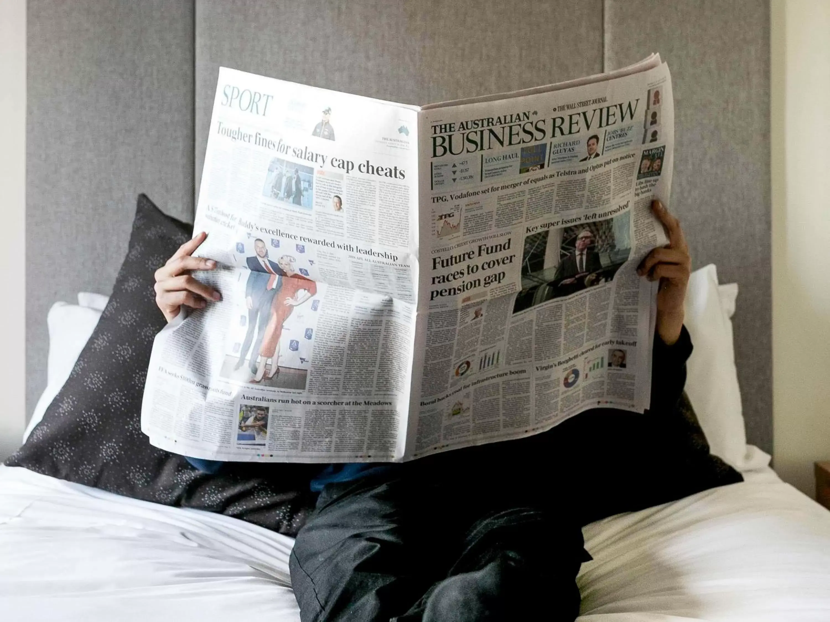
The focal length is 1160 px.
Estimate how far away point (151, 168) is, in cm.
248.0
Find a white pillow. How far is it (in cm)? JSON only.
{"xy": [717, 370], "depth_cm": 232.4}
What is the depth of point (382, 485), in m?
1.82
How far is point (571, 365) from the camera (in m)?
1.85
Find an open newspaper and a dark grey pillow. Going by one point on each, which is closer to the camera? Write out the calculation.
Open newspaper: pixel (415, 270), depth ≈ 166.1 cm
Dark grey pillow: pixel (113, 409), depth ≈ 208.9 cm
Comparison: 166.1 < 208.9
Answer: open newspaper
